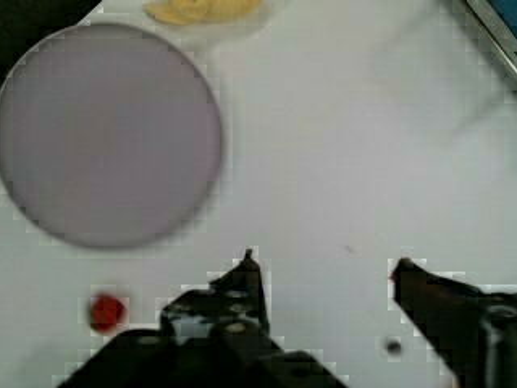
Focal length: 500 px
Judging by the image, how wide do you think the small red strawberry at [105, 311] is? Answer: 4.3 cm
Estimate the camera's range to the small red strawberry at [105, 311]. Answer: 55.7 cm
